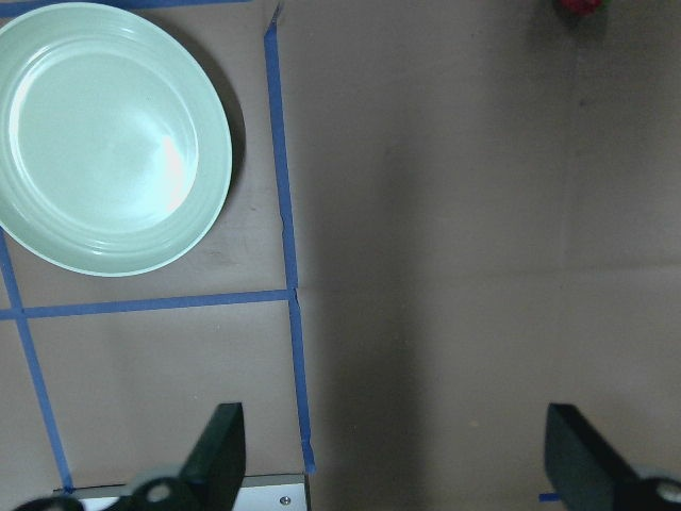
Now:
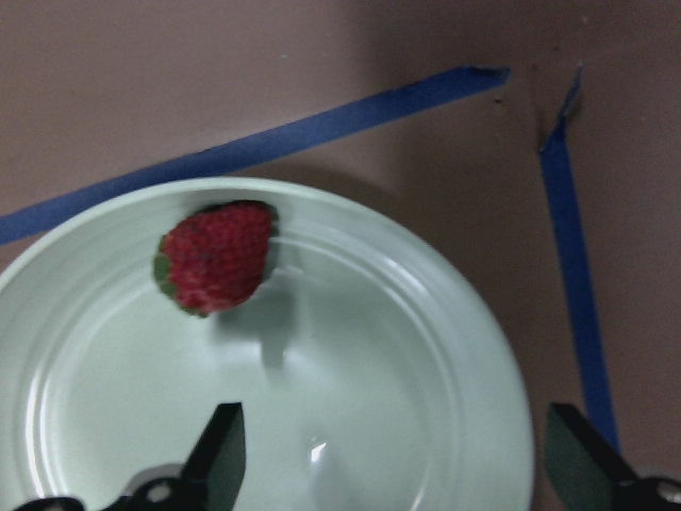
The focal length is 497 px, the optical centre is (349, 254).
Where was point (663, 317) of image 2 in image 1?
[310, 125]
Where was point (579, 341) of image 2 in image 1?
[269, 128]
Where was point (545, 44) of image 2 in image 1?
out of view
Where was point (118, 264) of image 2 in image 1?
[43, 26]
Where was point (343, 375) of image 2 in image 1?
[148, 115]
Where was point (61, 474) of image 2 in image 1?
out of view
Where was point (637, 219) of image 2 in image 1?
[301, 71]
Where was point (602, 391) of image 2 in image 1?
[278, 158]
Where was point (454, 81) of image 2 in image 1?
out of view
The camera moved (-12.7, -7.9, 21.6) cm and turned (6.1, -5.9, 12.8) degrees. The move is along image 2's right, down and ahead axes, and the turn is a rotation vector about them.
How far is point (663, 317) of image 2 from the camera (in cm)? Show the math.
In image 1: (310, 125)
Lens distortion: small
Corrected for the turn = (310, 125) rotated by (-6.1, 5.9, -12.8) degrees = (340, 186)
Shift in x = 340 - 663 = -323 px
Pixels from centre = 340 - 349 = -9 px
Depth = (focal length * move right - pixels from centre * move ahead) / shift = (497 * (-12.7) - (-9) * 21.6) / (-323) = (-6311.9 - (-194.4)) / (-323) = -6117.5 / (-323) = 18.9 cm
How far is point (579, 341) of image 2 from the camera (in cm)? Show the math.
In image 1: (269, 128)
Lens distortion: small
Corrected for the turn = (269, 128) rotated by (-6.1, 5.9, -12.8) degrees = (302, 198)
Shift in x = 302 - 579 = -277 px
Pixels from centre = 302 - 349 = -47 px
Depth = (focal length * move right - pixels from centre * move ahead) / shift = (497 * (-12.7) - (-47) * 21.6) / (-277) = (-6311.9 - (-1015.2)) / (-277) = -5296.7 / (-277) = 19.1 cm
